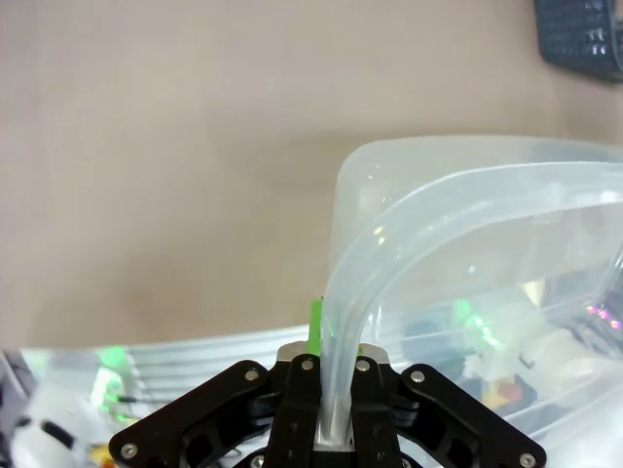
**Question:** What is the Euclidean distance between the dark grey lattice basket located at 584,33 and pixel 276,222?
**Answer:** As the crow flies, the dark grey lattice basket located at 584,33 to pixel 276,222 is 40.4 centimetres.

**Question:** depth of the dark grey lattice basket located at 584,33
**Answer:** The dark grey lattice basket located at 584,33 appears at a camera distance of 24.9 centimetres.

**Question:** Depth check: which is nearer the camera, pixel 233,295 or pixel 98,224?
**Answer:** Checking pixel 233,295 against pixel 98,224, the one with less depth is pixel 98,224.

